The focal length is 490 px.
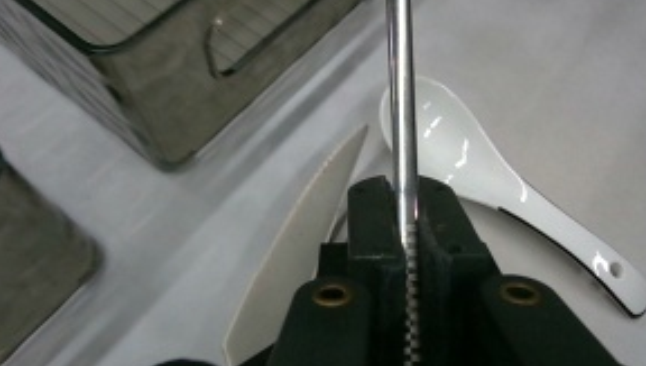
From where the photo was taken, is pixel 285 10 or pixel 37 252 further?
pixel 285 10

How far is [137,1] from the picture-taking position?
251mm

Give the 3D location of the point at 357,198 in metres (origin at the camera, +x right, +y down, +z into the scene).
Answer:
(0.007, 0.003, 0.102)

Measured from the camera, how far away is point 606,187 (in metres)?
0.210

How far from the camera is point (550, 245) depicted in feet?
0.648

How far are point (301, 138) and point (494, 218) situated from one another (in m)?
0.091

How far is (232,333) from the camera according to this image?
0.165 meters

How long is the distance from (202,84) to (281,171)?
0.163 ft

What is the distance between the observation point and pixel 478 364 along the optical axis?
72 mm

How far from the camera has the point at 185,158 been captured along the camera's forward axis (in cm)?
20.9

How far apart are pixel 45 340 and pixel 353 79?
0.165 m

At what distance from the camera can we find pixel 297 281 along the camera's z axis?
0.173 m

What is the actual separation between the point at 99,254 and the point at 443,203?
0.493 ft

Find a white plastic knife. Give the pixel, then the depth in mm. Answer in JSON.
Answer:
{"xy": [294, 239], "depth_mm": 176}

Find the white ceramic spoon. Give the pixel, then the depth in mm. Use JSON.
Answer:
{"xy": [487, 176], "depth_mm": 200}

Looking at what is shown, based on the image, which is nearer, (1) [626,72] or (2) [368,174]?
(2) [368,174]

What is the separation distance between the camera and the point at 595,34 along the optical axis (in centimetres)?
25.0

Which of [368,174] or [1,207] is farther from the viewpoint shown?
[368,174]

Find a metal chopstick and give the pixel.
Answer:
(398,48)

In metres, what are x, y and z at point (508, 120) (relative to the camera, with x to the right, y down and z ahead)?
(0.088, -0.030, 0.225)
